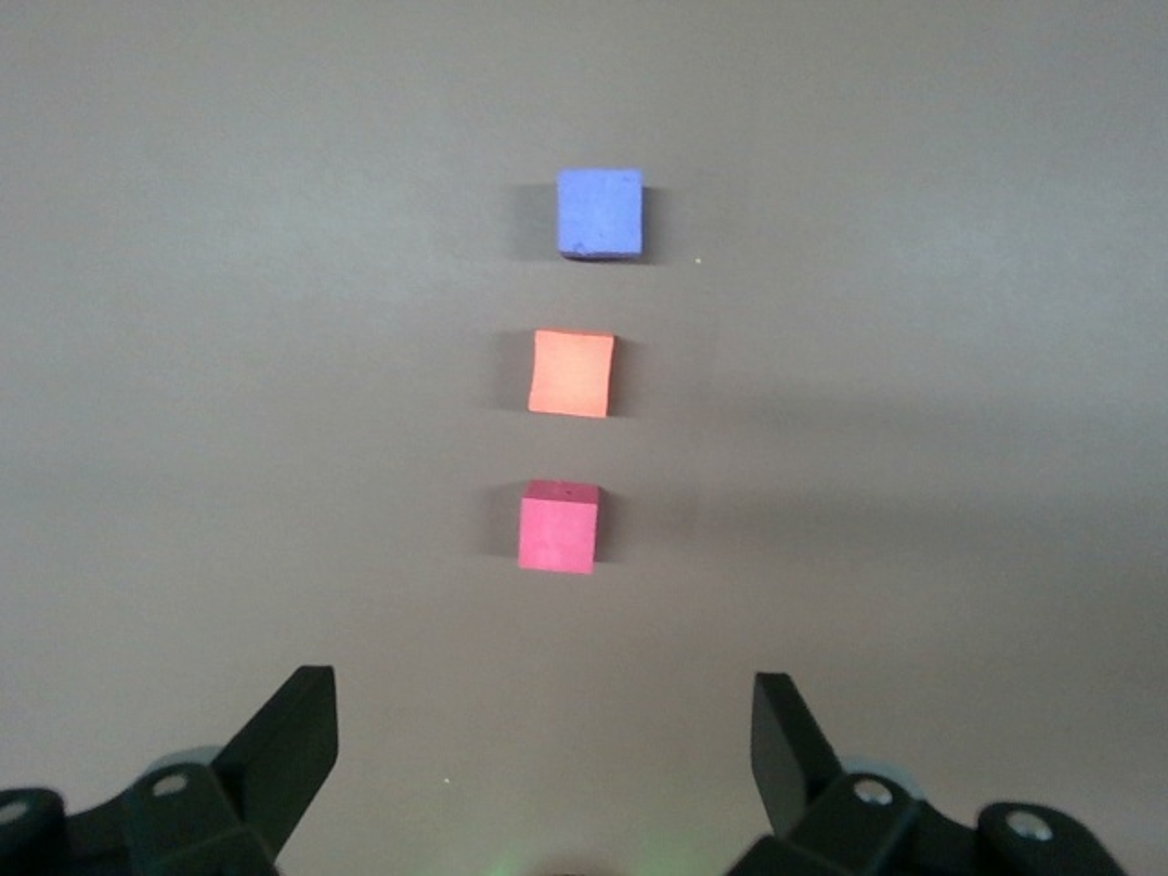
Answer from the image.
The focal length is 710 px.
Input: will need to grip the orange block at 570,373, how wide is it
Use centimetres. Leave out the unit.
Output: 5.9
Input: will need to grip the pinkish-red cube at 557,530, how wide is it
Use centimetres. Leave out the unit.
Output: 6.2
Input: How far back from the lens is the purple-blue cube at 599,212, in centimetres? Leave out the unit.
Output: 51.6
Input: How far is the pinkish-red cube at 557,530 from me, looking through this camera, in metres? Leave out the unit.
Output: 0.564
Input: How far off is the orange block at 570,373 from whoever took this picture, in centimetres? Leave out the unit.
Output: 54.1
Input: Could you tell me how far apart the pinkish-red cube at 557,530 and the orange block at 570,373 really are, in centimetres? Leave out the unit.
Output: 12.5
